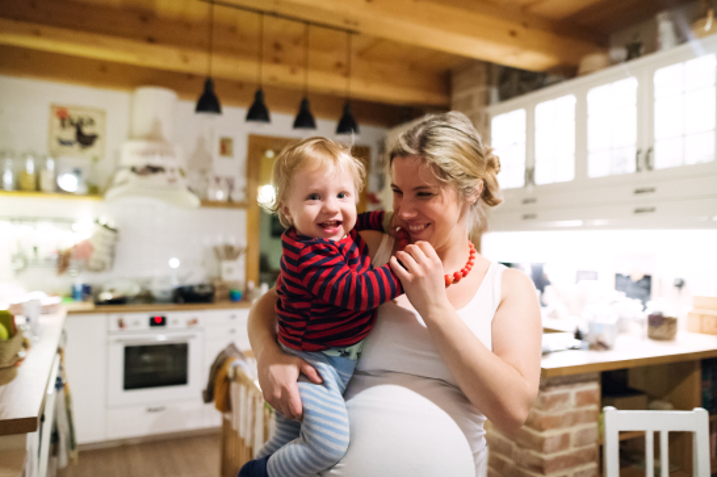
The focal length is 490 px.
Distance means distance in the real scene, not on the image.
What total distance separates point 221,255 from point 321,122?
170 centimetres

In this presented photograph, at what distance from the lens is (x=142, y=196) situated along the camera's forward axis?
3.94 metres

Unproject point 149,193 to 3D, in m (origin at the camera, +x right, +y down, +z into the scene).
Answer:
(-1.68, -0.36, 3.93)

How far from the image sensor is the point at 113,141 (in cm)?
429

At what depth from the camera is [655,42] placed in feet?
10.4

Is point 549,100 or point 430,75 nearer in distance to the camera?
point 549,100

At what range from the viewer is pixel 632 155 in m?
2.77

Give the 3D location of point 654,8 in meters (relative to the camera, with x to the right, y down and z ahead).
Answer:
(1.90, -1.48, 3.14)

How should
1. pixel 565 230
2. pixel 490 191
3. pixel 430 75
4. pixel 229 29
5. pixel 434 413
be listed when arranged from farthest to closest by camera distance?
pixel 430 75 > pixel 229 29 > pixel 565 230 > pixel 490 191 > pixel 434 413

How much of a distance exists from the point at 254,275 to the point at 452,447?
12.9 feet

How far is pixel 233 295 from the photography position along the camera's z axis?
4312mm

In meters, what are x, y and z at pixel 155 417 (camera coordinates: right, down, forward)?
(-1.57, 1.38, 3.78)

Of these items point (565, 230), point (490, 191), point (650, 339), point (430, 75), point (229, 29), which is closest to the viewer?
point (490, 191)

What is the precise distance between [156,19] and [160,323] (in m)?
2.29

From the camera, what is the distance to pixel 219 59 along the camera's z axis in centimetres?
381

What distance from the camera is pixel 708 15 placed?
8.32 feet

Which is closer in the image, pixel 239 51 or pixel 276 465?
pixel 276 465

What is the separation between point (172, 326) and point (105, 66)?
7.67 feet

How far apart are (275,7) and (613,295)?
2.51 m

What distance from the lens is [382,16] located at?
8.92ft

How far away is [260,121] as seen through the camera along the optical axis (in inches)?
139

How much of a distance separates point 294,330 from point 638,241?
2.77 metres

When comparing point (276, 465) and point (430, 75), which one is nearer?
point (276, 465)
